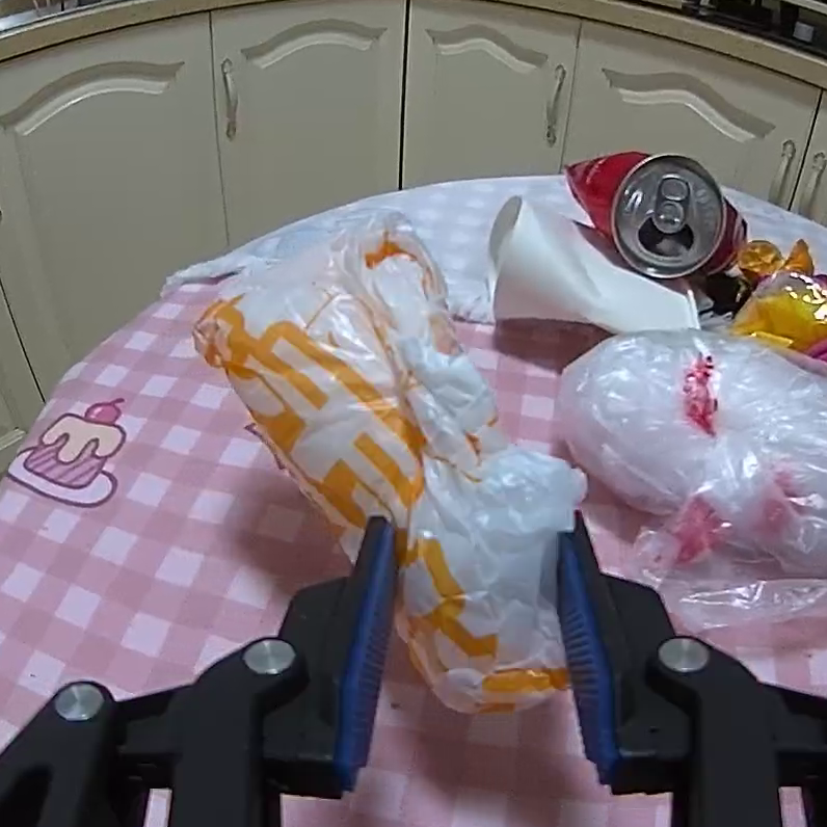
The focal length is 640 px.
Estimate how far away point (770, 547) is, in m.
0.17
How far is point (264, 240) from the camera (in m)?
0.32
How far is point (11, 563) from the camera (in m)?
0.16
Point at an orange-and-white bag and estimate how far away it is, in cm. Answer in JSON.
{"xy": [378, 428], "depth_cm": 12.1}
